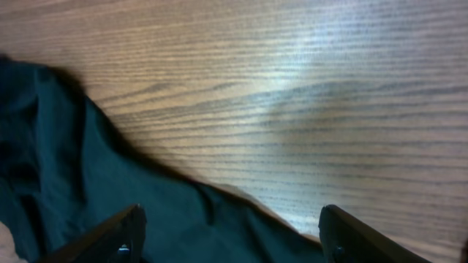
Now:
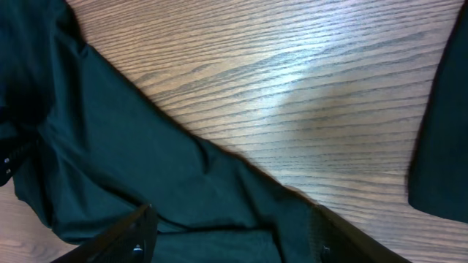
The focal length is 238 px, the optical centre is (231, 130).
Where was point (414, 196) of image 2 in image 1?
out of view
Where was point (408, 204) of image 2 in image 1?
out of view
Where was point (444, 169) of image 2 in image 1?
out of view
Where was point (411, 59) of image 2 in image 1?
out of view
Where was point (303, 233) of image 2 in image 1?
out of view
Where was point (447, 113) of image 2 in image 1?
out of view
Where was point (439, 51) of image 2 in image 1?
out of view
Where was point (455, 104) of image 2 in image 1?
out of view
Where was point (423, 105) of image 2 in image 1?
out of view
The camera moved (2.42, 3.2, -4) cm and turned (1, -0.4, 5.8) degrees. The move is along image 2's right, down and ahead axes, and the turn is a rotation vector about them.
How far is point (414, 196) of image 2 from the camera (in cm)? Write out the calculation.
Same point in image 1: out of view, so can't triangulate
Estimated depth ≈ 20.7 cm
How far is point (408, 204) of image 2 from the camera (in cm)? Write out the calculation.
Same point in image 1: out of view, so can't triangulate
Estimated depth ≈ 21.8 cm
